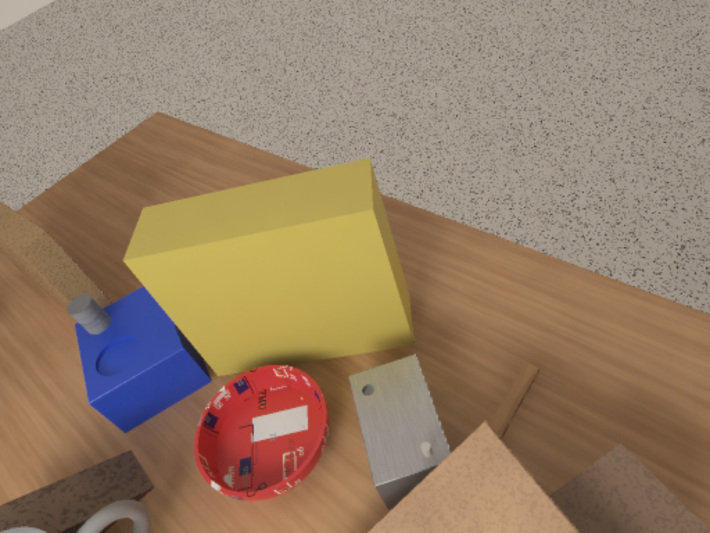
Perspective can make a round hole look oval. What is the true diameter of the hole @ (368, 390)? 8 millimetres
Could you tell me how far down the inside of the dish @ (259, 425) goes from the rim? 18 millimetres
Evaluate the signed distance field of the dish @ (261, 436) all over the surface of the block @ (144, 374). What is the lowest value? 33 millimetres
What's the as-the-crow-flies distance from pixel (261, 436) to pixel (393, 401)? 106 millimetres
